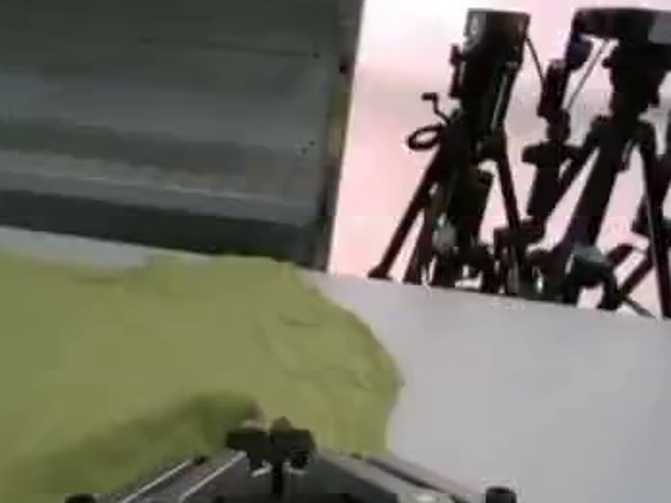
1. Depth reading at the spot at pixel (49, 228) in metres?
I'd estimate 1.45 m.
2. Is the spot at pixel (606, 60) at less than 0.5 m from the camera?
No
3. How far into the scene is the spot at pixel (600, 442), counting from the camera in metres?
Looks like 0.44 m.
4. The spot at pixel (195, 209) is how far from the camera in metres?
The depth is 1.11 m.
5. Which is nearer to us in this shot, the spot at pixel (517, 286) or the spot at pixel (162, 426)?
The spot at pixel (162, 426) is closest.
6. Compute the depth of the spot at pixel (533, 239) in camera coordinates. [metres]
About 1.22 m from the camera.
